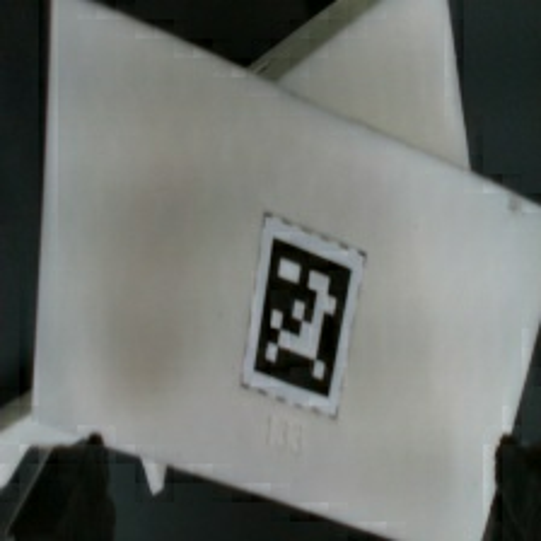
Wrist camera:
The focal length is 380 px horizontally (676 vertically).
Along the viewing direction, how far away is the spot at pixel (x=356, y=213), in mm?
Roughly 88 mm.
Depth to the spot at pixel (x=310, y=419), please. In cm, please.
Estimated at 9.6 cm.
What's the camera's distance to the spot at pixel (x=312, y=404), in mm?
Around 95 mm.
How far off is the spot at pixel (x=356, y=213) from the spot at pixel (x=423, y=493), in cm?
Roughly 4.8 cm.
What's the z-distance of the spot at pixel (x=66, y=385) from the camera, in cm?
I'd say 8.9 cm.
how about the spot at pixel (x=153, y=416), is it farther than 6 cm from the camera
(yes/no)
yes
